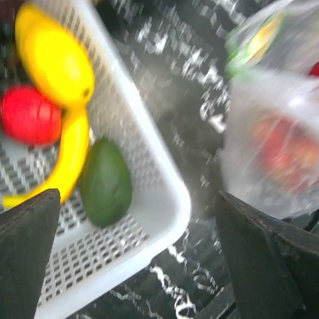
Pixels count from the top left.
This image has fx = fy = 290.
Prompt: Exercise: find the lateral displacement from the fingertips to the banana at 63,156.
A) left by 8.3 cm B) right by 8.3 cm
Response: A)

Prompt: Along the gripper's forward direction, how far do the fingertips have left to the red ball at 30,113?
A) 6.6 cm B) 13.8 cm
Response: B)

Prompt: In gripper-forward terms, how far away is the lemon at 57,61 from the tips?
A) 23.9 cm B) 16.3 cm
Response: B)

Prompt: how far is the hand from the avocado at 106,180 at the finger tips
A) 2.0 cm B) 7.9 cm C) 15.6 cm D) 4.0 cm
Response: C)

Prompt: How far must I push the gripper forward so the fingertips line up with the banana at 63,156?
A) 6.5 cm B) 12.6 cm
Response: B)

